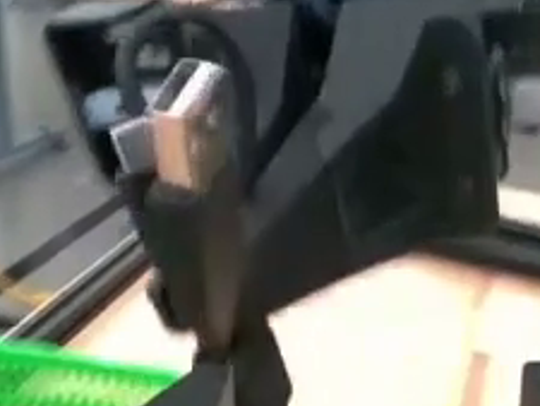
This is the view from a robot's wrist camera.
Which is at a greater distance from the camera, the point at (44, 203) or the point at (178, 121)? Format: JSON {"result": "point at (44, 203)"}
Please report the distance between the lens and the point at (15, 255). Use meters. Format: JSON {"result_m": 2.31}
Is it the point at (116, 373) or the point at (51, 210) that's closer to the camera? Format: JSON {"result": "point at (116, 373)"}
what depth is the point at (99, 246) at
Use meters. Format: JSON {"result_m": 2.40}
Please verify whether the lens is less than 0.4 metres from the point at (308, 80). Format: JSON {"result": true}
